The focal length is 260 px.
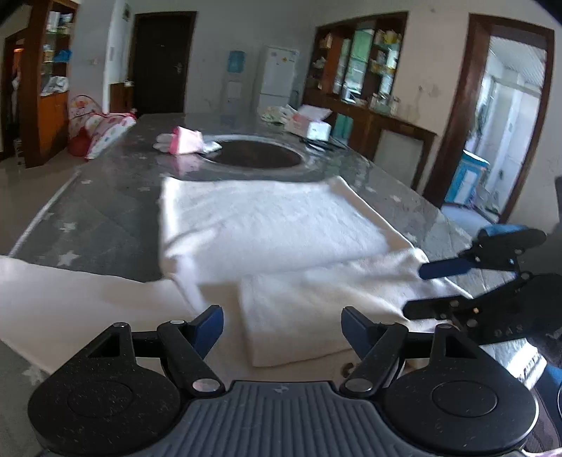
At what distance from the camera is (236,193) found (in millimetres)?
341

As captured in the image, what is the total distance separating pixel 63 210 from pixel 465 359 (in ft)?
1.34

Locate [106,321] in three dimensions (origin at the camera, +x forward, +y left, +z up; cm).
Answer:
(14.8, 12.5, -5.3)

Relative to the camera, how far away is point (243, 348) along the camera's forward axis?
0.520 ft

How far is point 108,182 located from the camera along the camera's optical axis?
335mm

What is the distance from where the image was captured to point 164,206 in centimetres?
27.4

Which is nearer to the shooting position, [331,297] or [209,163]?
[331,297]

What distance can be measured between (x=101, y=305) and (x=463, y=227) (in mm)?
2924

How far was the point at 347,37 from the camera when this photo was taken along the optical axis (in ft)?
10.12

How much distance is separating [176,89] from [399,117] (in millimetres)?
3510

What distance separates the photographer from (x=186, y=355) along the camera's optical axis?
72 millimetres

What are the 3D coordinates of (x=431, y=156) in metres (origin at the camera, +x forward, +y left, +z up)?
(1.977, -1.339, 0.814)

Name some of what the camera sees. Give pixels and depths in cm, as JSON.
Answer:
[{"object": "worktop", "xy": [105, 197], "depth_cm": 29.7}, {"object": "pink cloth", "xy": [184, 141], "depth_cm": 45.7}, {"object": "white garment", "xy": [267, 225], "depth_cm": 29.0}, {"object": "round dark inset", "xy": [260, 156], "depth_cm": 53.2}]

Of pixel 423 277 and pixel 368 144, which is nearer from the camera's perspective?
pixel 423 277

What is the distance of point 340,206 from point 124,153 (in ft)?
1.46

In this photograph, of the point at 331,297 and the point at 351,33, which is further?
the point at 351,33

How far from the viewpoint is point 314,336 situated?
17.4 cm

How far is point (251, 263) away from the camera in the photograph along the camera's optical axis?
231mm
